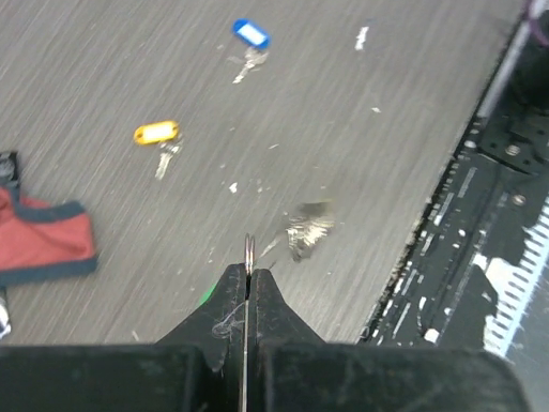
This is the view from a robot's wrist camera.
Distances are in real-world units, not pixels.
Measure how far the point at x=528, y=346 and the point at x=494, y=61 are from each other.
12.6 in
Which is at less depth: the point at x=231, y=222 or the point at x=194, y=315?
the point at x=194, y=315
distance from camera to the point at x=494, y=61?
19.9 in
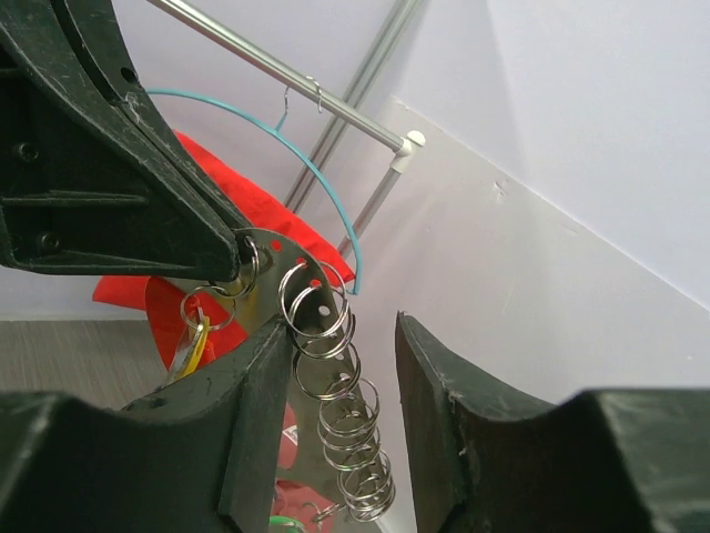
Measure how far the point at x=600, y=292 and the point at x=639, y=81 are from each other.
11.3 in
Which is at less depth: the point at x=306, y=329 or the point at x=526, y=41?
the point at x=306, y=329
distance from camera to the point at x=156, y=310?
6.4 in
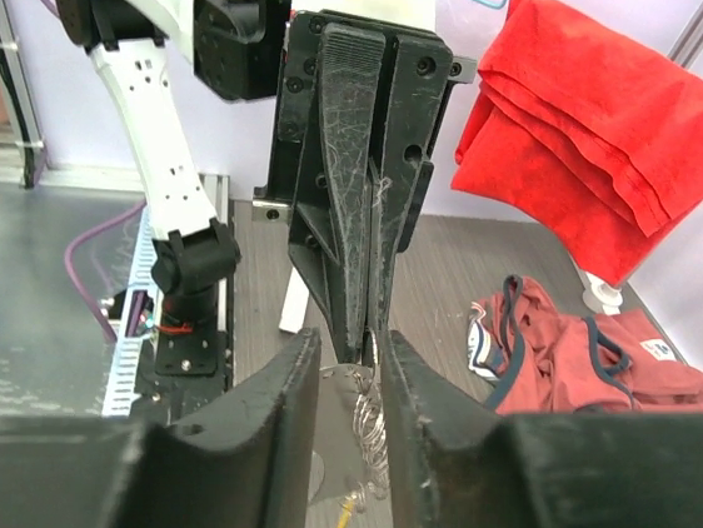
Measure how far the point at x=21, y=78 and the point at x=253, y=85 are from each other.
22.4 in
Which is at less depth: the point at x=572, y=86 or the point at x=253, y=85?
the point at x=253, y=85
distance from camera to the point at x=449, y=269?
32.0 in
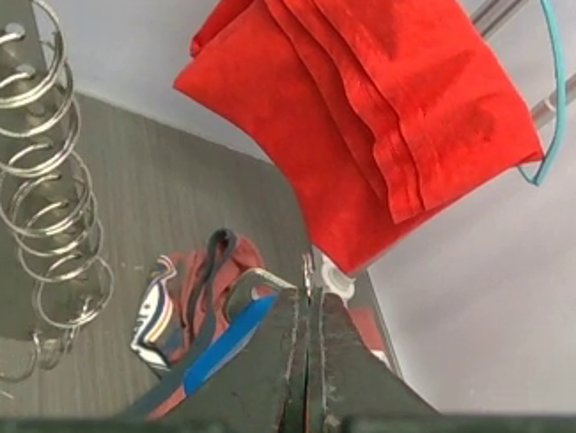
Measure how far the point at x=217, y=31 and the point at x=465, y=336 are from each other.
18.6 in
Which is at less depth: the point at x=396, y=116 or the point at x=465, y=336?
the point at x=396, y=116
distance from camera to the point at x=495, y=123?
23.8 in
